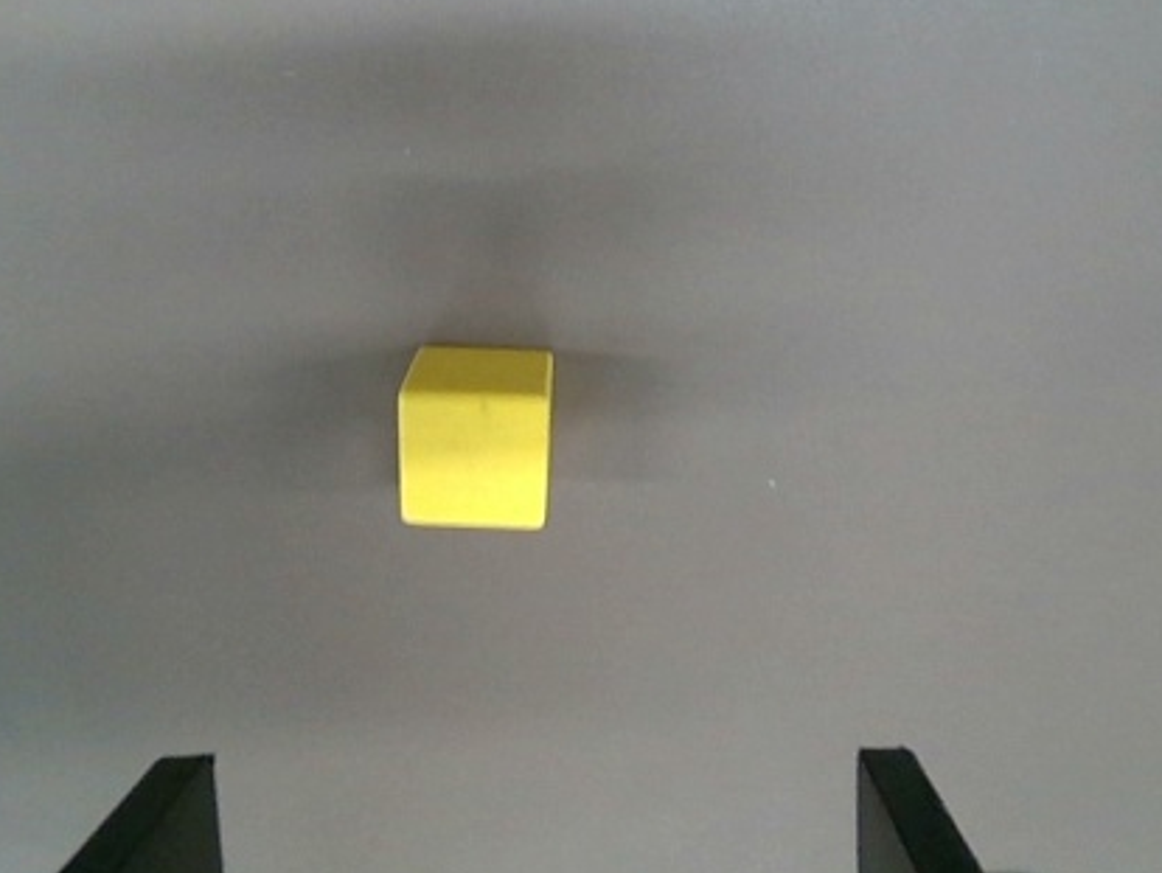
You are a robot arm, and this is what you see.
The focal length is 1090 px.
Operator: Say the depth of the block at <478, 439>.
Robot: 36.3cm or so.
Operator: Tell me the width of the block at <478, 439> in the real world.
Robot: Around 5.3cm across.
